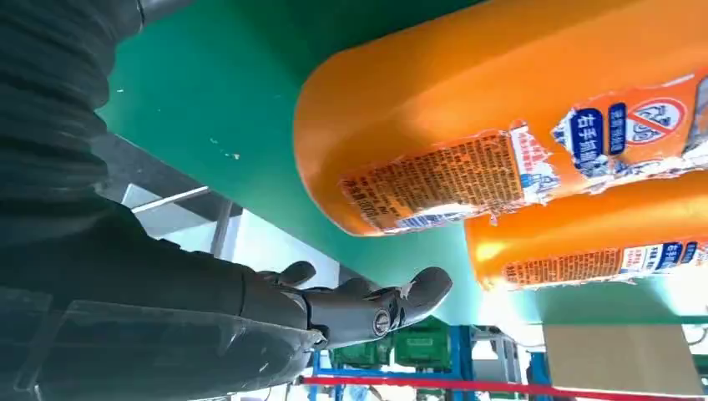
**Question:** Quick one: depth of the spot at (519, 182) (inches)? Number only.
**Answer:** 5.1

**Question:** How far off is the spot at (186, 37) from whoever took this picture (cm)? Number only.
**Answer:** 16.8

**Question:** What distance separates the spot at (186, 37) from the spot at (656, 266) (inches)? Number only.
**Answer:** 10.6

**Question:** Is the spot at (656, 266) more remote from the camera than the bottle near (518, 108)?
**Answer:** yep

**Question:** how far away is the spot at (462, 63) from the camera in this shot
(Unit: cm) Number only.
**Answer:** 11.7

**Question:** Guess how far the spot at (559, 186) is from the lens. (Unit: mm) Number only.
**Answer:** 130

